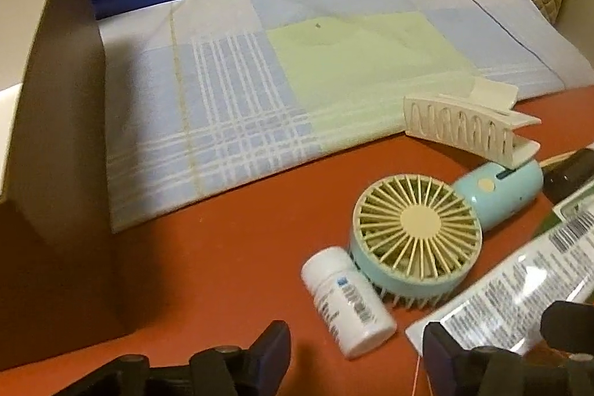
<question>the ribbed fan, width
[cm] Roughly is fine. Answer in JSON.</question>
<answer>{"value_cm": 6}</answer>
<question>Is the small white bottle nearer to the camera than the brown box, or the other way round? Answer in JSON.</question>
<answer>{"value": "brown box"}</answer>
